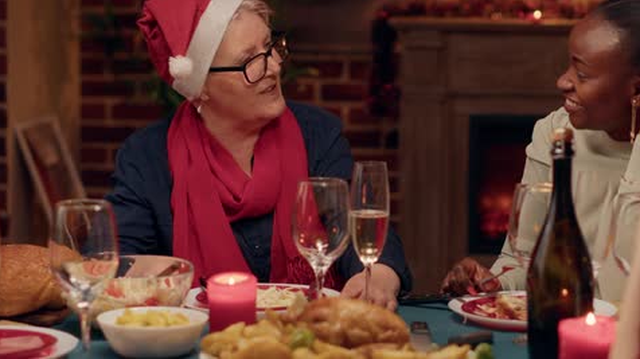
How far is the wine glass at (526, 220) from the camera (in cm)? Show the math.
Opposite edges: (535, 183), (519, 267)
Actual size ≈ 12.1 cm
Size in the image = sqrt((535 - 519)^2 + (267 - 183)^2) = 86 px
Focal length ≈ 1150 px
Distance = focal length * actual size / size in the image = 1150 * 12.1 / 86 = 161.8 cm
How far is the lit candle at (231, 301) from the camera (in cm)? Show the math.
Opposite edges: (222, 273), (221, 330)
Actual size ≈ 7.9 cm
Size in the image = sqrt((222 - 221)^2 + (330 - 273)^2) = 57 px
Distance = focal length * actual size / size in the image = 1150 * 7.9 / 57 = 159.4 cm
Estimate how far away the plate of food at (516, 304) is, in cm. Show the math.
Opposite edges: (448, 308), (617, 308)
Actual size ≈ 25.7 cm
Size in the image = 617 - 448 = 169 px
Distance = focal length * actual size / size in the image = 1150 * 25.7 / 169 = 174.9 cm
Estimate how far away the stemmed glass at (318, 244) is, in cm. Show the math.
Opposite edges: (320, 178), (320, 296)
Actual size ≈ 16.8 cm
Size in the image = 296 - 178 = 118 px
Distance = focal length * actual size / size in the image = 1150 * 16.8 / 118 = 163.7 cm
